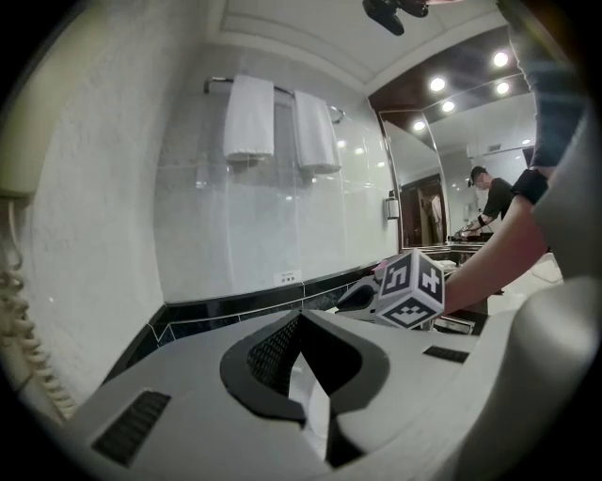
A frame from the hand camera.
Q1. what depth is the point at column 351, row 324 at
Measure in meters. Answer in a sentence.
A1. The point at column 351, row 324 appears at a camera distance of 0.08m.

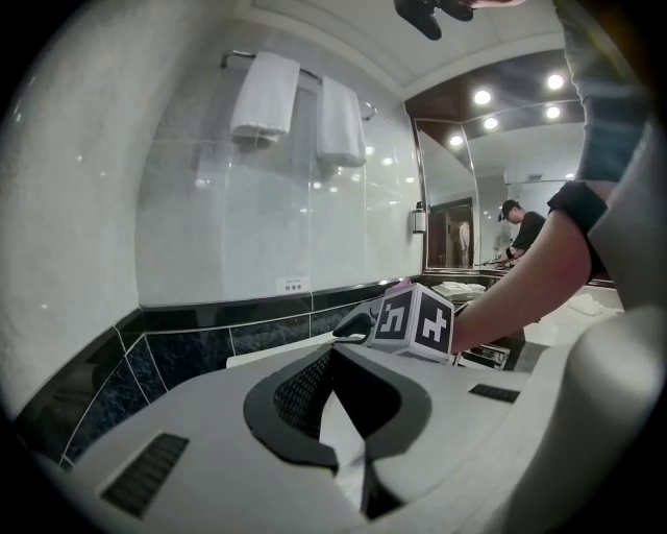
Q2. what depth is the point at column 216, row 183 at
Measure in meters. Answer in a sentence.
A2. The point at column 216, row 183 appears at a camera distance of 0.30m.

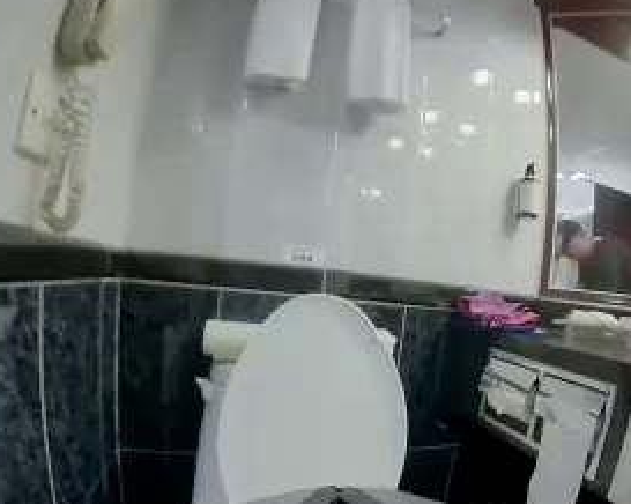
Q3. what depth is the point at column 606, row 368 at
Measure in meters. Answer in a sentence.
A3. The point at column 606, row 368 appears at a camera distance of 0.43m.

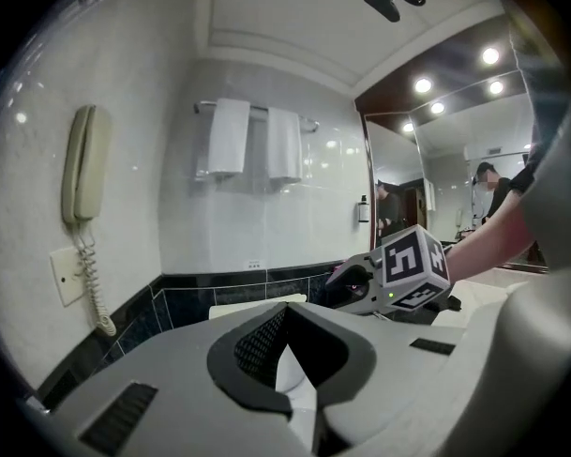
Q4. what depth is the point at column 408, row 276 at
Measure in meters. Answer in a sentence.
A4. The point at column 408, row 276 appears at a camera distance of 0.12m.

